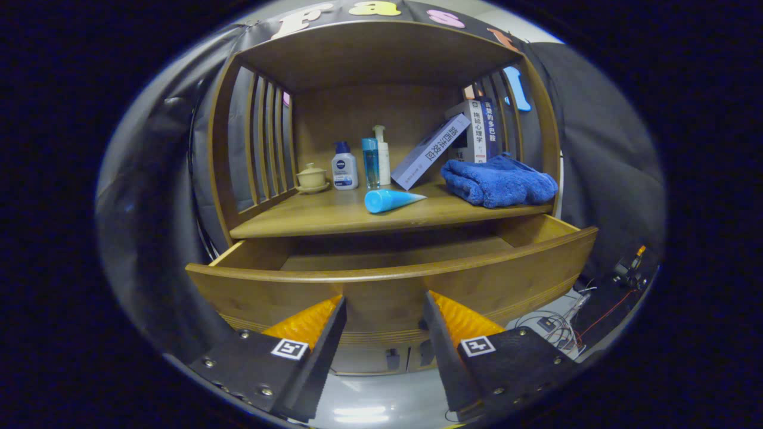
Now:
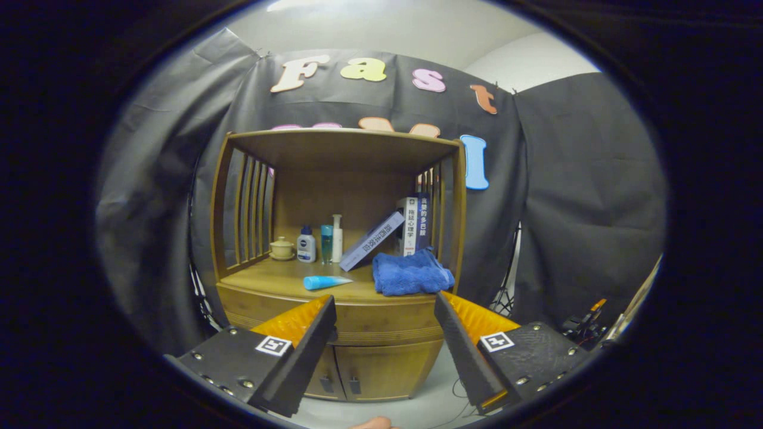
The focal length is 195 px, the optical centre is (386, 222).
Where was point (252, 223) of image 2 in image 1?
[270, 151]
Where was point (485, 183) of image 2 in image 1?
[528, 106]
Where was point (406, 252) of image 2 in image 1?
[477, 160]
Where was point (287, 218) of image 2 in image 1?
[313, 145]
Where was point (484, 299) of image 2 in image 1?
hidden
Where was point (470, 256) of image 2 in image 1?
hidden
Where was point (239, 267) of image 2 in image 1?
[258, 209]
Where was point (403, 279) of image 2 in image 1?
[509, 180]
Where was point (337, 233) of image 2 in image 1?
[382, 147]
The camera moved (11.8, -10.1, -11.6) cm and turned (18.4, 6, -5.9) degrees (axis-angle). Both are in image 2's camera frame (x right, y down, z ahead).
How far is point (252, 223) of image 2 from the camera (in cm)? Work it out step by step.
In image 1: (270, 151)
Lens distortion: too large to triangulate
Depth by eye ≈ 50.1 cm
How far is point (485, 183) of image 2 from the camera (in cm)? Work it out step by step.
In image 1: (528, 106)
Lens distortion: too large to triangulate
Depth by eye ≈ 84.8 cm
